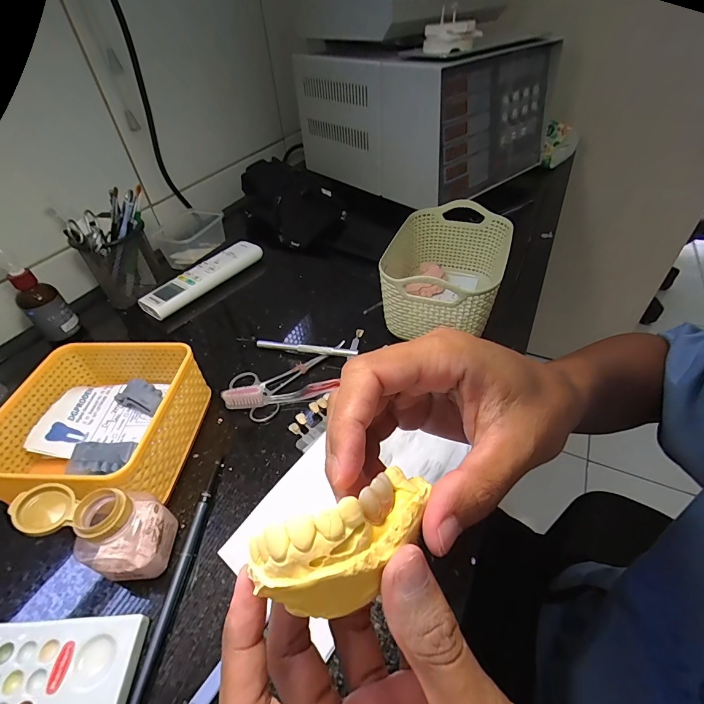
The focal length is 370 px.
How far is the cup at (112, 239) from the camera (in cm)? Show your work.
Endpoints: (86, 209), (146, 293)
True size ≈ 13.6 cm
Size in the image = √((146 - 86)² + (293 - 209)²) = 103 px
Distance from the camera = focal length · true size / size in the image = 370 · 13.6 / 103 = 48.9 cm
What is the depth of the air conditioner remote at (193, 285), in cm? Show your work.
Endpoints: (146, 313), (257, 245)
True size ≈ 17.5 cm
Size in the image = √((257 - 146)² + (313 - 245)²) = 130 px
Distance from the camera = focal length · true size / size in the image = 370 · 17.5 / 130 = 49.8 cm
